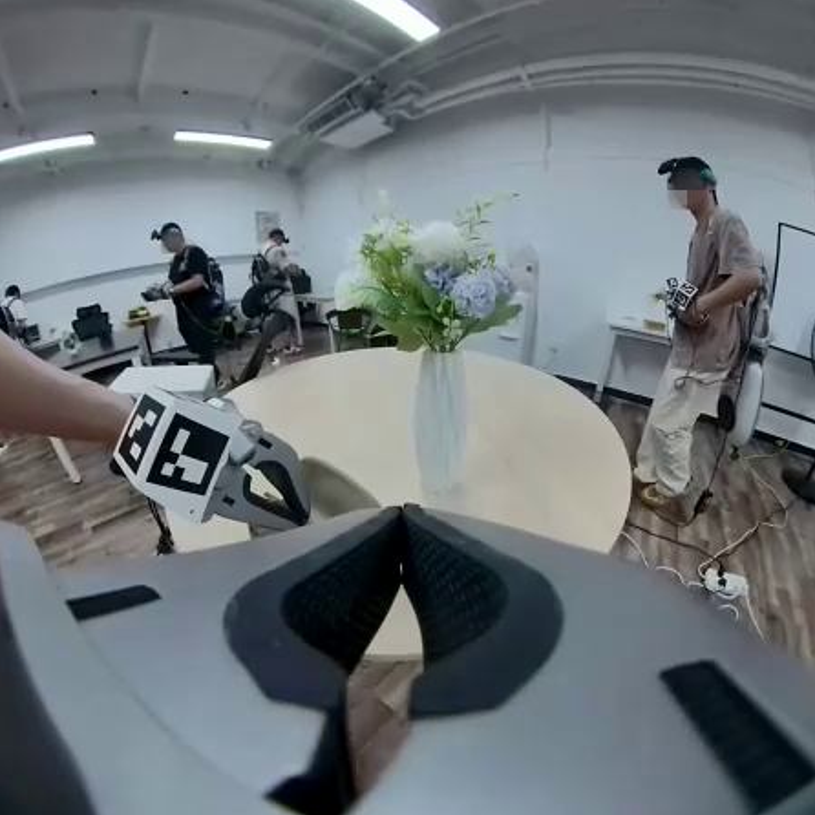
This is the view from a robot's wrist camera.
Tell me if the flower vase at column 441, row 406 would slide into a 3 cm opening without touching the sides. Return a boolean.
false
